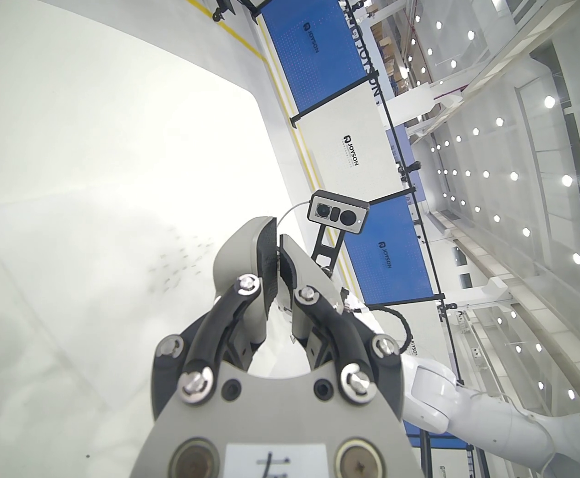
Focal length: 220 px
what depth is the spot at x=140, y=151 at 0.9 ft
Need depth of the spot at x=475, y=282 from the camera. 19.5 ft
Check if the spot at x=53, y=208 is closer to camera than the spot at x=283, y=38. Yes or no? yes
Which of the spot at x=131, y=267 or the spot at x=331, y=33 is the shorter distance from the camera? the spot at x=131, y=267
